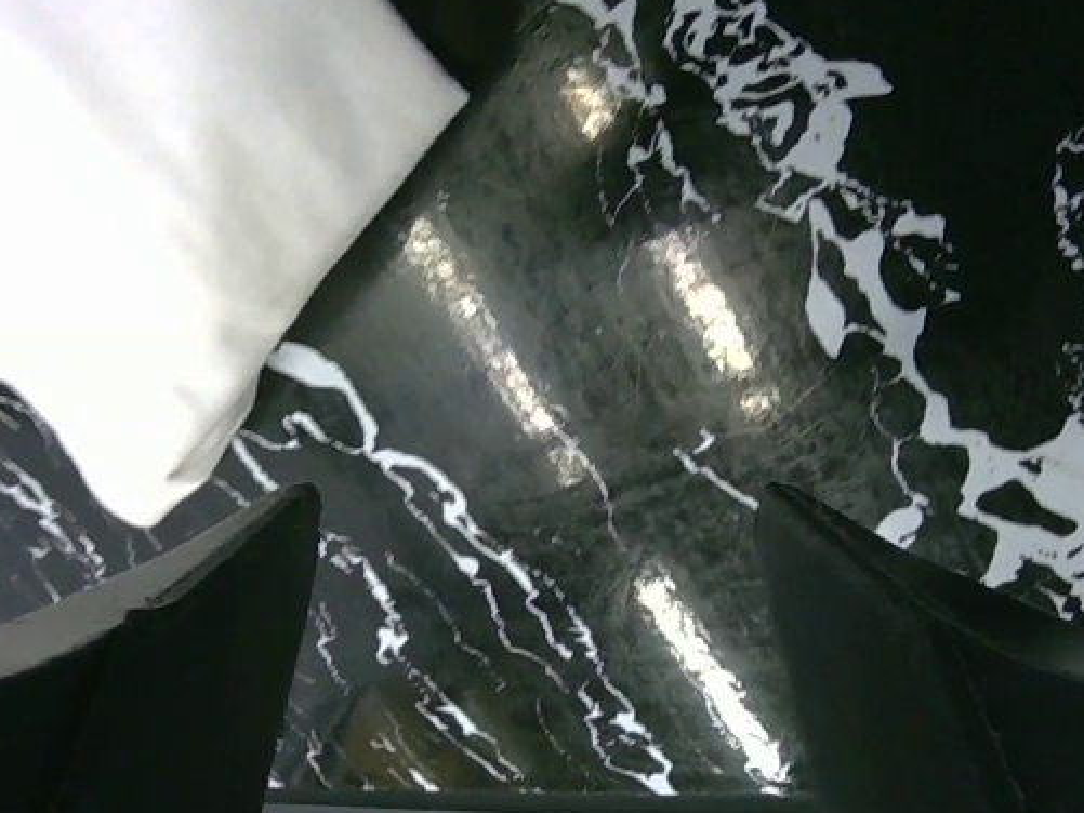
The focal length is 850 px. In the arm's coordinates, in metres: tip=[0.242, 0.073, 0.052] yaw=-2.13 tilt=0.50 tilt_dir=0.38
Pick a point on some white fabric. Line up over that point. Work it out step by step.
White fabric: at (135, 94)
Going straight down, the gripper lands at: (616, 385)
Gap right in the image ≈ -0.068 m
Gap up in the image ≈ 0.066 m
Image right, in the arm's axes = (cos(yaw), sin(yaw)) = (cos(-2.13), sin(-2.13)) = (-0.531, -0.848)
Image up, in the arm's axes = (-sin(yaw), cos(yaw)) = (0.848, -0.531)
Move = gap right × image right + gap up × image up = -0.068 × (-0.531, -0.848) + 0.066 × (0.848, -0.531) = (0.092, 0.023) m
New position = tip + move = (0.242, 0.073) + (0.092, 0.023) = (0.334, 0.096) m
Distance to move = √(0.092² + 0.023²) = 0.095 m
Already lined up (within 0.02 m)? 0.095 ≥ 0.02, so no
